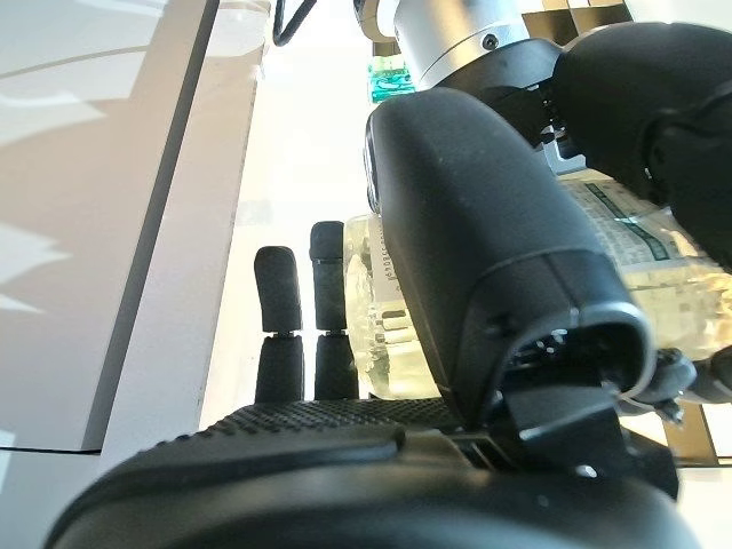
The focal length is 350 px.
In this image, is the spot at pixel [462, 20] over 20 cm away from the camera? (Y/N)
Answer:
N.
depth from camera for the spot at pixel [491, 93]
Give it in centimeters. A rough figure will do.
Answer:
14 cm.
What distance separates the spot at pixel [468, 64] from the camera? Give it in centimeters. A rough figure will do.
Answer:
14 cm.
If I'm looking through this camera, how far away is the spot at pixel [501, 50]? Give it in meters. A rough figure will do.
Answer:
0.14 m.
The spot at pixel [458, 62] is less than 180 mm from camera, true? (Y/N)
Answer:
Y.
